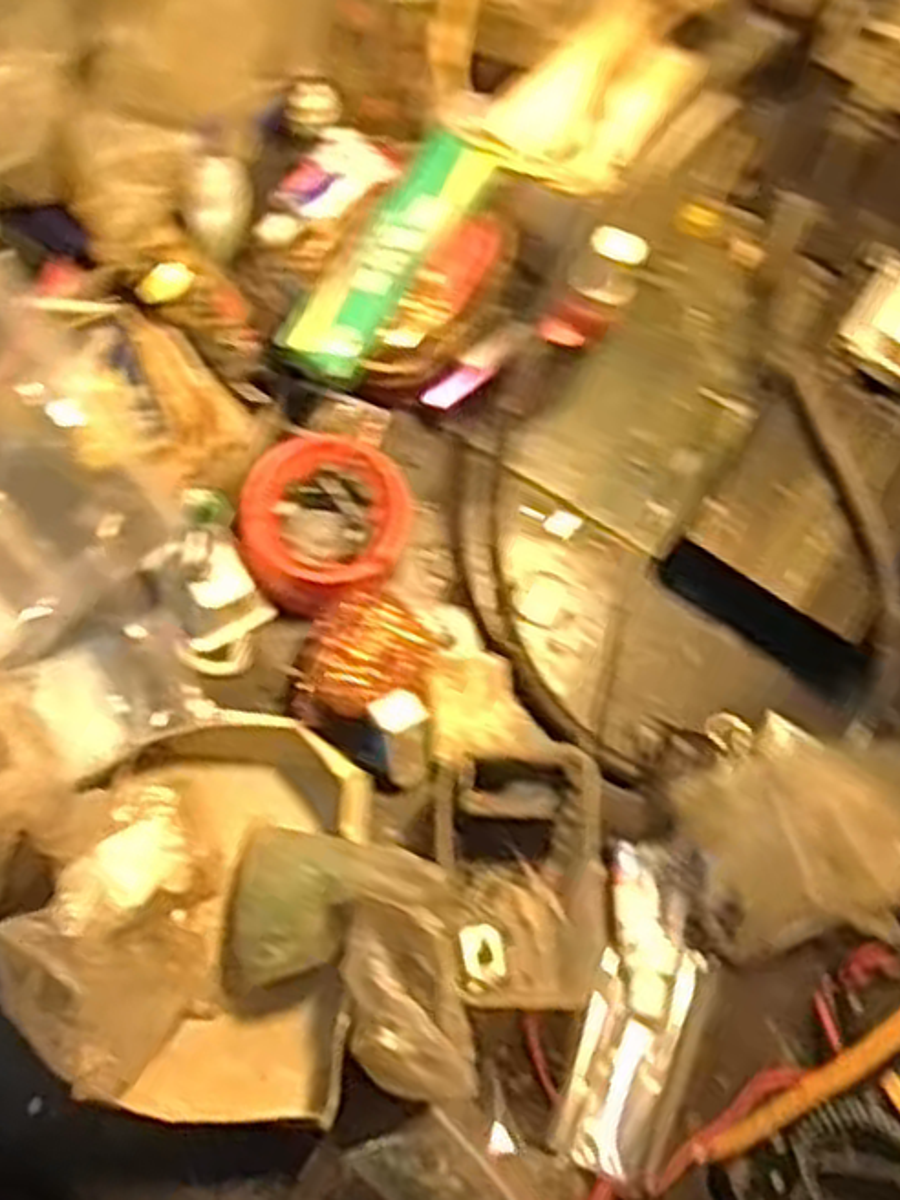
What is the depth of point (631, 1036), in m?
0.600
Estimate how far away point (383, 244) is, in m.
0.621
